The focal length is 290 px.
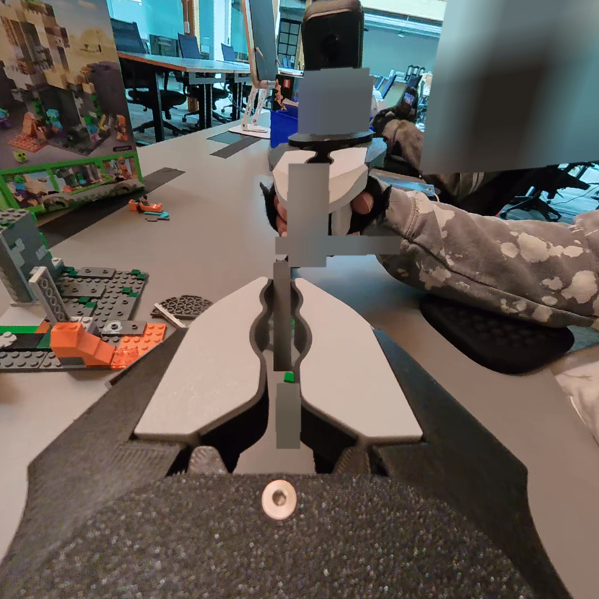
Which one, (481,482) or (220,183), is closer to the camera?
(481,482)

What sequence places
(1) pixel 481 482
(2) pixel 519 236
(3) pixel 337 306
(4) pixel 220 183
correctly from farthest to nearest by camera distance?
(4) pixel 220 183 > (2) pixel 519 236 > (3) pixel 337 306 > (1) pixel 481 482

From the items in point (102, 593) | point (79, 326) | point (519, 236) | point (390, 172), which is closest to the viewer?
point (102, 593)

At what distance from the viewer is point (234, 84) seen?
12.514 feet

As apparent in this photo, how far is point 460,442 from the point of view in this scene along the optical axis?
6.5 centimetres

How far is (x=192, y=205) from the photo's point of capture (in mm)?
468

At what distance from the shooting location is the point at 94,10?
0.338m

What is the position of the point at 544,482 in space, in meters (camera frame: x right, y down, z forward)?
(0.174, 0.131, 0.216)

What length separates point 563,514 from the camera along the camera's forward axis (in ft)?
0.662

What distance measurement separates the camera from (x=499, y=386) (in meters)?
0.281

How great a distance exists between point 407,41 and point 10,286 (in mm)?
6996

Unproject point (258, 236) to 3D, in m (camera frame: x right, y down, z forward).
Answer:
(-0.064, -0.094, 0.423)

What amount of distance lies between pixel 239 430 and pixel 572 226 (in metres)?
0.422

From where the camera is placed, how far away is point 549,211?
10.507 ft

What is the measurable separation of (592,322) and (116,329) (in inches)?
18.31

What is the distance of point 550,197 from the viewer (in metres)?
3.094

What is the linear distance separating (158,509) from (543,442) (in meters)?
0.304

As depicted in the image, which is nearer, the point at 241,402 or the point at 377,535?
the point at 377,535

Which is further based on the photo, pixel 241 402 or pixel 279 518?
pixel 241 402

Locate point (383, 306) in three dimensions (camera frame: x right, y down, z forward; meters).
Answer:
(0.097, 0.007, 0.346)

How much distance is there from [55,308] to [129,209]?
0.270 metres

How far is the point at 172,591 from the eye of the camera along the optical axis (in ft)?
0.125

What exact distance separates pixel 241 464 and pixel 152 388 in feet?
0.458
